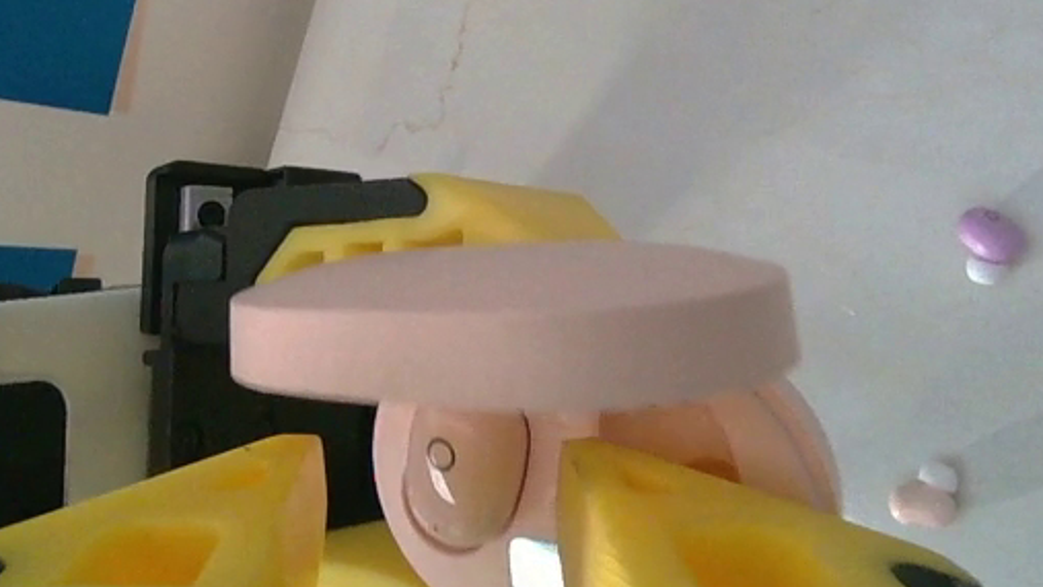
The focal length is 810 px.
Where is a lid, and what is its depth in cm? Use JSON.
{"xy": [601, 324], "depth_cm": 6.0}
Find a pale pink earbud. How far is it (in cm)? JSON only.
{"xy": [468, 458], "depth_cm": 9.9}
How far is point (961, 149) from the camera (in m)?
0.30
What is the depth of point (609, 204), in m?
0.43
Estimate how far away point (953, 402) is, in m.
0.30
